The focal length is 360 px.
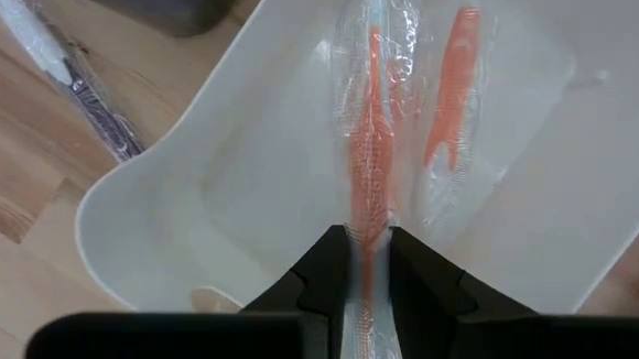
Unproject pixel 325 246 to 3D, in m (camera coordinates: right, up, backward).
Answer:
(0.002, -0.016, -0.088)

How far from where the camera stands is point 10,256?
0.624 ft

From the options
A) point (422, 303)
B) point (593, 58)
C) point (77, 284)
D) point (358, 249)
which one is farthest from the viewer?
point (77, 284)

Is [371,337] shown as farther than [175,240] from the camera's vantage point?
No

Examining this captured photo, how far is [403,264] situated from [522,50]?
0.484ft

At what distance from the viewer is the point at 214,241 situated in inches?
7.09

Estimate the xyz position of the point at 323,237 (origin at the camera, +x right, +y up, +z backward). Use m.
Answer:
(0.001, -0.015, -0.096)

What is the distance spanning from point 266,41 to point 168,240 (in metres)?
0.104

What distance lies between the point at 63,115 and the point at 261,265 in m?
0.125

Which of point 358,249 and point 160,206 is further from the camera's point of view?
point 160,206

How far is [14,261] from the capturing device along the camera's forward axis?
0.190 m

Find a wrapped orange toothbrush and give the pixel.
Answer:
(368,145)

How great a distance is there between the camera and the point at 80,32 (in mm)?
179

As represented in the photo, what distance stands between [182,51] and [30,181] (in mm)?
103

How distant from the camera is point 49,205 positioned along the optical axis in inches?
7.37

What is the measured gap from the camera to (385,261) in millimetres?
99

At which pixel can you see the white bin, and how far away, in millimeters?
[179,189], 177 millimeters

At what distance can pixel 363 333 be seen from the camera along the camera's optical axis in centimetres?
9.9

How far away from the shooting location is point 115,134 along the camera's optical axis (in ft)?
0.588
